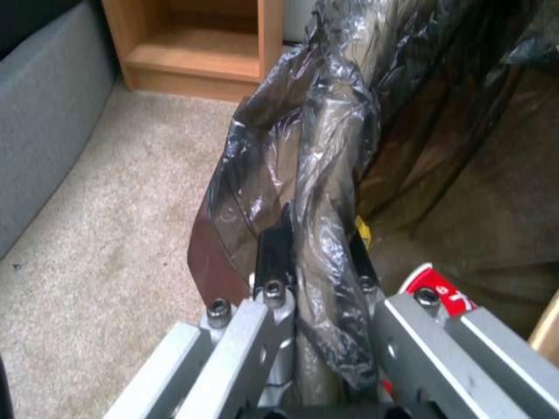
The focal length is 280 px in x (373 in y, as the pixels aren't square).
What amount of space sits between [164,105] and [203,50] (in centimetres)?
15.2

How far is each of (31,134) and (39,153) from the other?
0.096 ft

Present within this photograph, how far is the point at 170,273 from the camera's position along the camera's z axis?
18.71 inches

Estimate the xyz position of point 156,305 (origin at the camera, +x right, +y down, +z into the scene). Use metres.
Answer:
(-0.191, 0.111, 0.443)

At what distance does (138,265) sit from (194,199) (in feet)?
0.461

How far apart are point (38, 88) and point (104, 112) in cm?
19.5

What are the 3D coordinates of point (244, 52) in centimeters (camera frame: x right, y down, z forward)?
(-9.4, -31.7, 76.8)

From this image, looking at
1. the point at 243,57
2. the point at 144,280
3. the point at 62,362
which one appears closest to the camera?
the point at 62,362

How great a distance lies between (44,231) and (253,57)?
1.784ft

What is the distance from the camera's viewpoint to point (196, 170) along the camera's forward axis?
2.019 feet

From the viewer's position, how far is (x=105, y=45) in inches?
27.47

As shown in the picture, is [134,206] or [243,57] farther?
[243,57]

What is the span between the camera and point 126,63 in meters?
0.731

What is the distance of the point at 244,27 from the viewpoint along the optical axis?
84.7cm

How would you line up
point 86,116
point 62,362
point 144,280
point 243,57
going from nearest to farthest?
point 62,362 < point 144,280 < point 86,116 < point 243,57

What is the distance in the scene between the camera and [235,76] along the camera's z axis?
715 millimetres

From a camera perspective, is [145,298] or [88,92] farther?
[88,92]

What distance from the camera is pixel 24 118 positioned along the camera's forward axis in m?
0.489

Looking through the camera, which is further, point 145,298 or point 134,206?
point 134,206

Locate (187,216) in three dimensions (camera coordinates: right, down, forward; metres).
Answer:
(-0.175, 0.008, 0.544)

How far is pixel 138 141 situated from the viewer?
2.159 ft

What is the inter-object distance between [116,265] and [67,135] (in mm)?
266

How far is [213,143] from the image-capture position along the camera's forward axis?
0.667m
